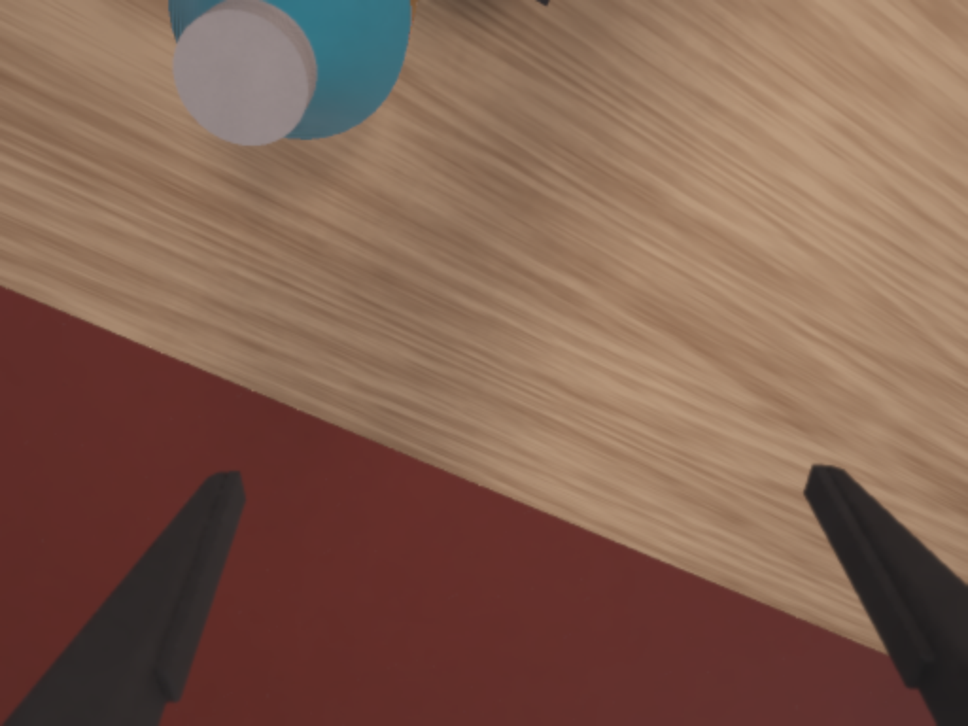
Input: Could you estimate how far point (320, 133) is from the fingertips of the gripper? In meters, please. Just the number.
Output: 0.154
Input: Q: lateral offset of point (225, 21) from the end effector's fingertips. In meters, please.
Output: 0.061 to the left
Input: Does the direction the gripper faces take it within 0.018 m of point (441, 6)?
Output: nope
Input: Point (441, 6): how far in front of the fingers, along the direction the hand points? In meters, please. Just the number.
Output: 0.289
Input: Determine the axial distance between the fingertips and point (225, 21). In meters, please. Just the number.
Output: 0.089
